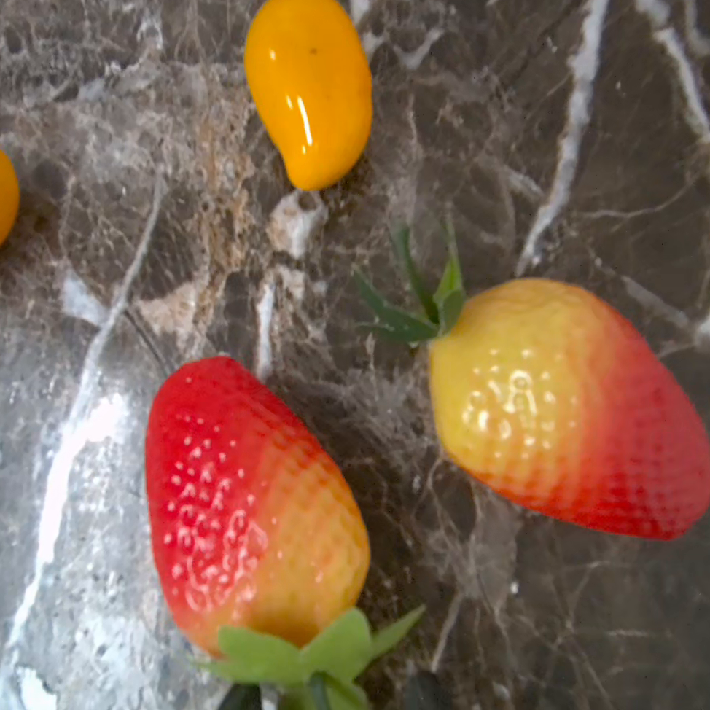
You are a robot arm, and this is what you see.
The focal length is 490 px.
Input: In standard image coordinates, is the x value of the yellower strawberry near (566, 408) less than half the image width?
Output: no
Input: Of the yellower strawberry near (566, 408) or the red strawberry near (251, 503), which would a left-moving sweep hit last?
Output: the red strawberry
